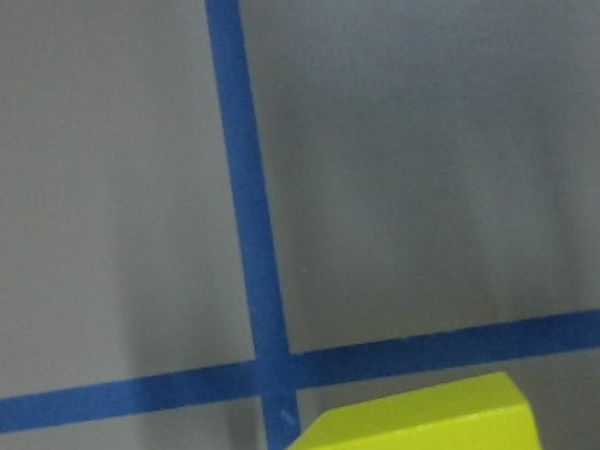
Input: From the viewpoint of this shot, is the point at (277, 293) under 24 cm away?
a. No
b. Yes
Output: b.
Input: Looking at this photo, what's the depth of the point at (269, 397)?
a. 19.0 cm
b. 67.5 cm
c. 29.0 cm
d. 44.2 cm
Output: a.
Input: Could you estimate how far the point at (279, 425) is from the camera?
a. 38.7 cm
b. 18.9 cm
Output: b.
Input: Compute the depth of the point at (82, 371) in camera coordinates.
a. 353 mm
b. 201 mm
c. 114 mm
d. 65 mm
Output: b.
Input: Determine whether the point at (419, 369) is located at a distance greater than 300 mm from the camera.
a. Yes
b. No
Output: b.
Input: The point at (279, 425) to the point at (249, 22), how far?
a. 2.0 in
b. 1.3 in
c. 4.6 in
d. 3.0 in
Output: c.
